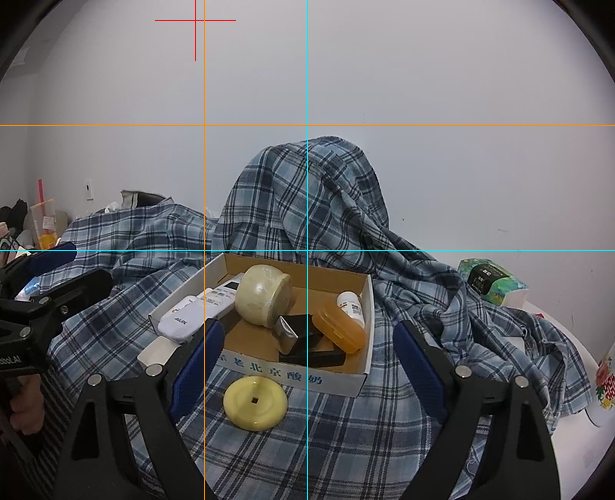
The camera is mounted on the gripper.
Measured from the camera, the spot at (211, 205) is 53.9cm away.
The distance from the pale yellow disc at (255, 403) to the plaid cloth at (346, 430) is 8.3cm.
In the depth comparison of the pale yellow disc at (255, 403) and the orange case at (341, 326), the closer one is the pale yellow disc.
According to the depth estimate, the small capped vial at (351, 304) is 28.4cm from the camera.
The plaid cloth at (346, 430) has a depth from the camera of 16.3cm.
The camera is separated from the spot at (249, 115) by 43.4cm.
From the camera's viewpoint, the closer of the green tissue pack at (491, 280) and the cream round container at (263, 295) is the cream round container.
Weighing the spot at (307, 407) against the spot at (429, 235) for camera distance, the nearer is the spot at (307, 407).
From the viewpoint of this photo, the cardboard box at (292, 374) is 19.5cm away.
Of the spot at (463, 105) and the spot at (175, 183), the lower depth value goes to the spot at (463, 105).
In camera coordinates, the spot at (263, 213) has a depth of 35.6cm.
